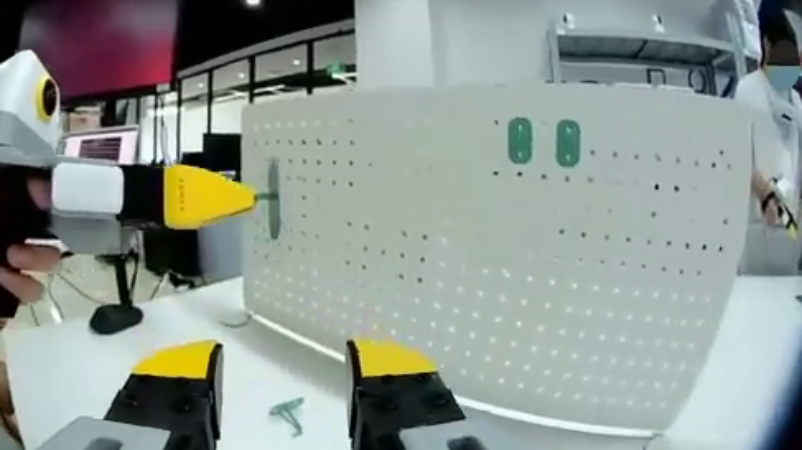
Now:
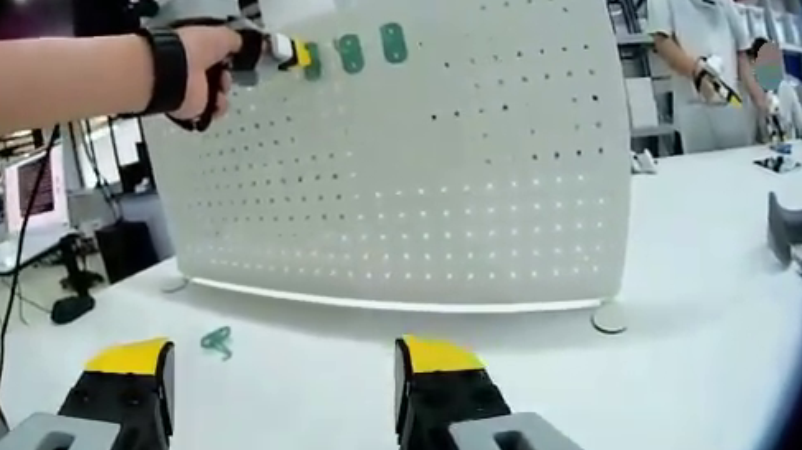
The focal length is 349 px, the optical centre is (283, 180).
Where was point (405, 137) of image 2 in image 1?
[548, 248]
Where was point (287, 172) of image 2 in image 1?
[407, 247]
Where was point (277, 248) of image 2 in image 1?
[369, 318]
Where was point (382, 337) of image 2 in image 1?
hidden
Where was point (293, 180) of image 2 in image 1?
[412, 257]
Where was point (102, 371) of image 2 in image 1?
on the gripper
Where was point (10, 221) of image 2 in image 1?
hidden
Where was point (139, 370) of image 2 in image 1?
on the gripper
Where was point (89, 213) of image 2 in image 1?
hidden
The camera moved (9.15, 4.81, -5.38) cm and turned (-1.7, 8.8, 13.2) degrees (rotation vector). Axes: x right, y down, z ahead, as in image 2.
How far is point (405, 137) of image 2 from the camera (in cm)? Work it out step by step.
In image 1: (548, 248)
Lens distortion: too large to triangulate
Depth ≈ 35.7 cm
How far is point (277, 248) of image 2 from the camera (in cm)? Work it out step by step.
In image 1: (369, 318)
Lens distortion: too large to triangulate
Depth ≈ 49.6 cm
